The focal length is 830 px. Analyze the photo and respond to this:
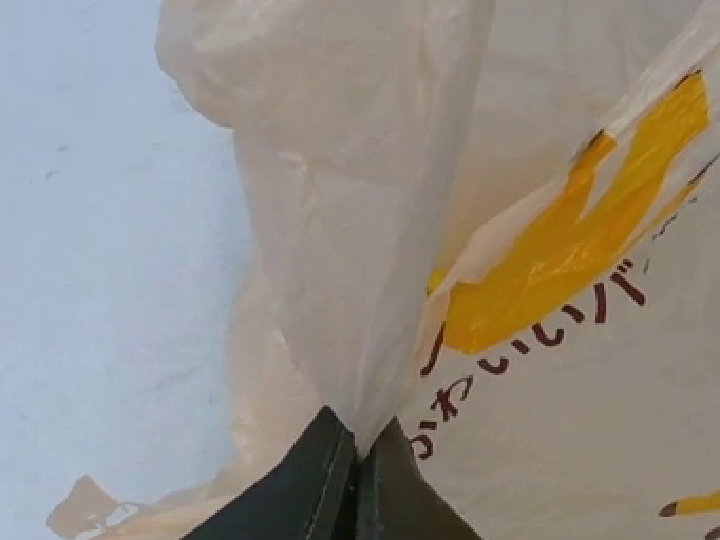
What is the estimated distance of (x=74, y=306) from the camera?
43.5 cm

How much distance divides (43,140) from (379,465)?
0.426 m

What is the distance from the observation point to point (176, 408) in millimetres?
400

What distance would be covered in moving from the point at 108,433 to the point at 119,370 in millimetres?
32

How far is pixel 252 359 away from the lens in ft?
1.276

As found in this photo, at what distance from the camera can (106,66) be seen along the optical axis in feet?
1.614

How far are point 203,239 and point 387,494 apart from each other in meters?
0.348

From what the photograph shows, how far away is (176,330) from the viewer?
41.7cm

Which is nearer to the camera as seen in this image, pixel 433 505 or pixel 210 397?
pixel 433 505

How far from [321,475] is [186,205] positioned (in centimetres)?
35.4

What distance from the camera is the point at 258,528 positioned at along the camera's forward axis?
3.45 inches

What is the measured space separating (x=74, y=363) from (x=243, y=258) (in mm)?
101

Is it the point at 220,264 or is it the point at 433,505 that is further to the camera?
the point at 220,264

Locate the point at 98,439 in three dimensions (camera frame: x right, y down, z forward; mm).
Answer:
(-127, 83, 403)

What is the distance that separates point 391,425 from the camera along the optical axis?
12.8 centimetres

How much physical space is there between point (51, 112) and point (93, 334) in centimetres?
14.3

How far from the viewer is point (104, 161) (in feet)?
1.529

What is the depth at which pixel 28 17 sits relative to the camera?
0.521 metres

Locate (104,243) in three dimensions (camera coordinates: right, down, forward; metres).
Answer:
(-0.135, -0.013, 0.446)

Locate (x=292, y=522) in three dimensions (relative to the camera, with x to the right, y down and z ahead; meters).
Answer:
(-0.007, 0.027, 0.089)
